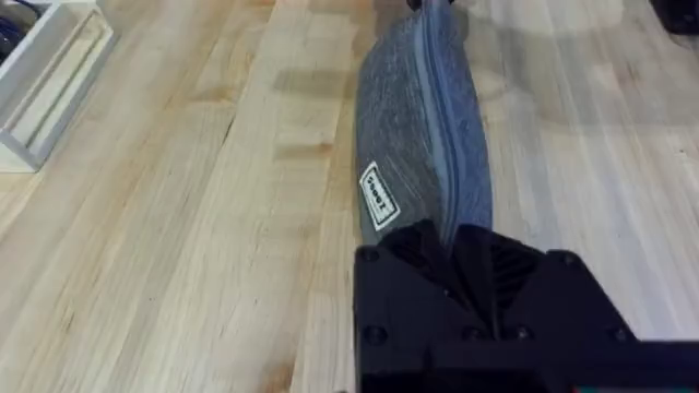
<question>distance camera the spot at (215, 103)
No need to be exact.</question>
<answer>35 cm</answer>
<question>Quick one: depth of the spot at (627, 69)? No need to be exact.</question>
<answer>34 cm</answer>
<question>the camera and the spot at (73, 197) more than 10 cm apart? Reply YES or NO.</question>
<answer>YES</answer>
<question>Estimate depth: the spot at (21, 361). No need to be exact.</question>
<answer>24 cm</answer>
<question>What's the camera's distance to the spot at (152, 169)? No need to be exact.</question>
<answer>31 cm</answer>
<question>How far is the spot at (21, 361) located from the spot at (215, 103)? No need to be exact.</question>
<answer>23 cm</answer>
